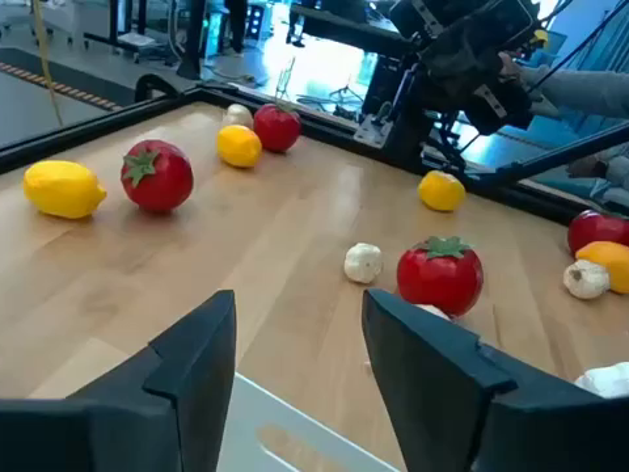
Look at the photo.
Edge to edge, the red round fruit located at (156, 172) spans 6.5cm.
